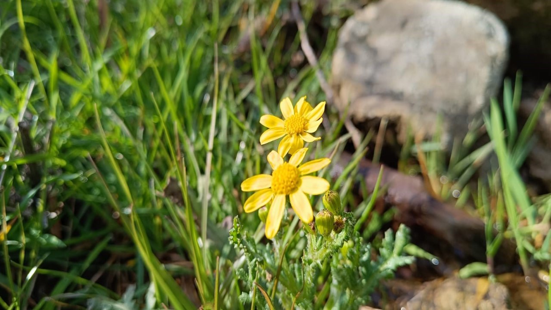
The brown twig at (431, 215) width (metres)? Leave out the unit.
0.019
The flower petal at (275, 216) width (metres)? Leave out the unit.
0.004
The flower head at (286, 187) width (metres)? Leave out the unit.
0.027
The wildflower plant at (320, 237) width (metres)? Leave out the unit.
0.060
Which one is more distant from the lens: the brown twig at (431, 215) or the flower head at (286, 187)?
brown twig
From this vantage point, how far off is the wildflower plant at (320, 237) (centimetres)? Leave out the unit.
17.3
